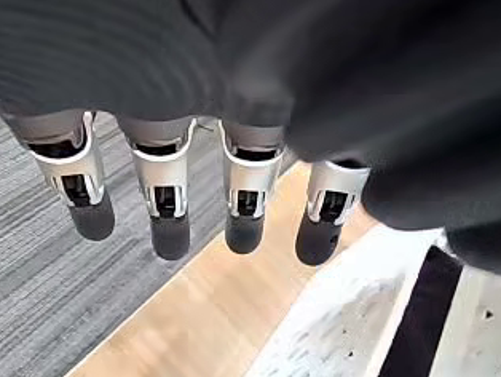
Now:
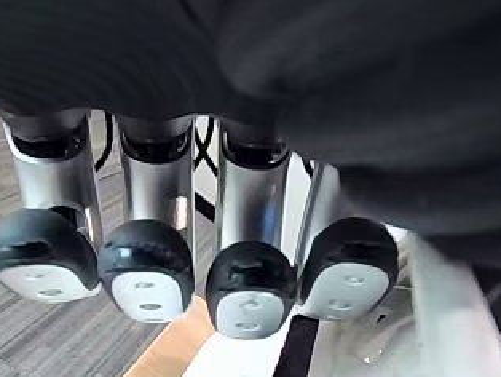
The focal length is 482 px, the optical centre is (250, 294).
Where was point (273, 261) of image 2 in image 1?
moved
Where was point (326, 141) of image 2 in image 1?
on the gripper
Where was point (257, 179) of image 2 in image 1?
moved
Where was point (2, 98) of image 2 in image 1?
on the gripper
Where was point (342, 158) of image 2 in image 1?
on the gripper
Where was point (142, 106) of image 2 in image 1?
on the gripper
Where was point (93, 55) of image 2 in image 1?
on the gripper
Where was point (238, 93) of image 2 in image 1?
on the gripper
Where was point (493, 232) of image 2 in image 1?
on the gripper
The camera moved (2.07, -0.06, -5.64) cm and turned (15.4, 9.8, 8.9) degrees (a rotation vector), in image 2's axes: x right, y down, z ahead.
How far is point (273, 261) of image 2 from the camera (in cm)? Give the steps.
In image 1: it moved, so can't triangulate
Depth by eye: about 9.5 cm
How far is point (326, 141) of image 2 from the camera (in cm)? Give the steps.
In image 1: it moves with the camera, so can't triangulate
Depth by eye: about 6.2 cm
